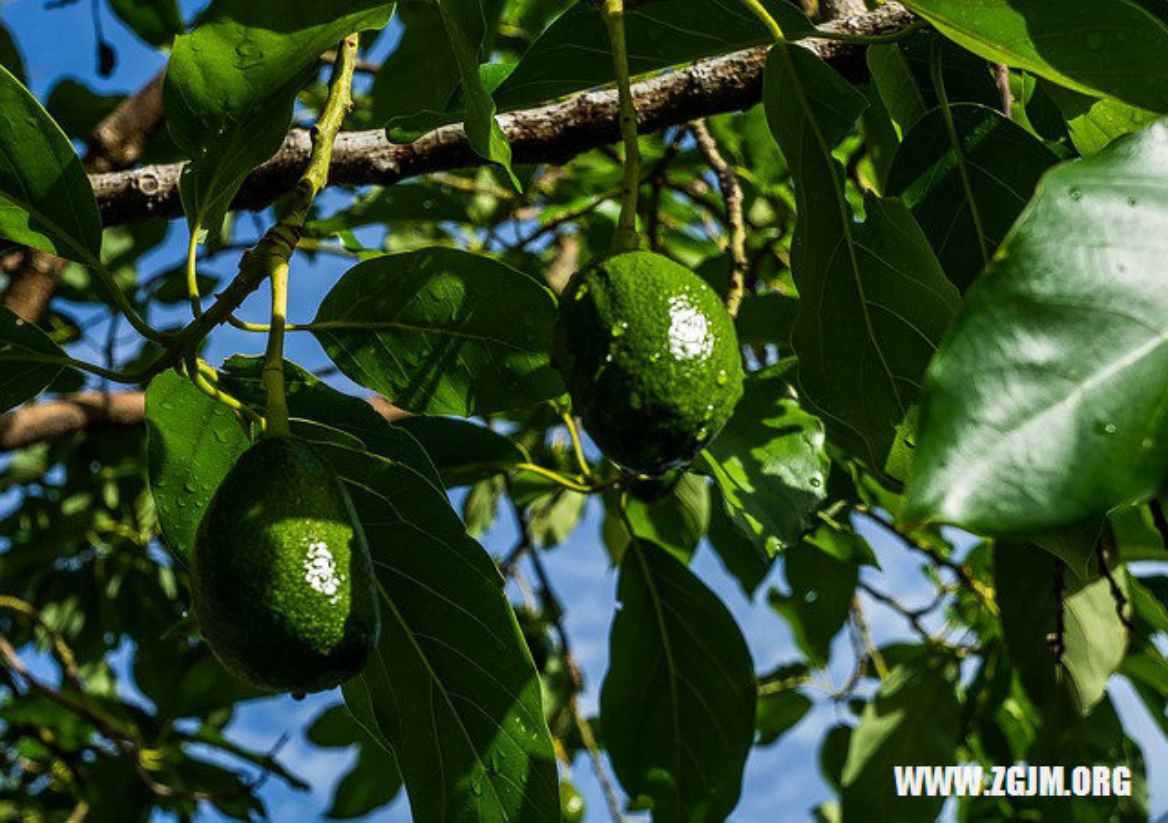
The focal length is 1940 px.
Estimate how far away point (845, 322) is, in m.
0.809
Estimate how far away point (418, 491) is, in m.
0.802
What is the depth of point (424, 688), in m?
0.816
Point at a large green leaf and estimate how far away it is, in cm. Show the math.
Pixel: (851, 267)
Endpoints: (800, 48), (884, 464)
Apparent size = sqrt((884 - 800)^2 + (464 - 48)^2) = 424 px
Actual size ≈ 17.7 cm
Distance from the camera = focal length * actual size / apparent size = 1940 * 17.7 / 424 = 81.0 cm
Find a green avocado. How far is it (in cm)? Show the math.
Pixel: (285, 573)
Endpoints: (265, 440), (302, 692)
Apparent size = sqrt((302 - 265)^2 + (692 - 440)^2) = 255 px
Actual size ≈ 9.1 cm
Distance from the camera = focal length * actual size / apparent size = 1940 * 9.1 / 255 = 69.2 cm
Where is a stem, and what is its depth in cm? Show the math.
Pixel: (278, 356)
Endpoints: (276, 435), (280, 267)
Apparent size = sqrt((280 - 276)^2 + (435 - 267)^2) = 168 px
Actual size ≈ 6.4 cm
Distance from the camera = focal length * actual size / apparent size = 1940 * 6.4 / 168 = 73.9 cm
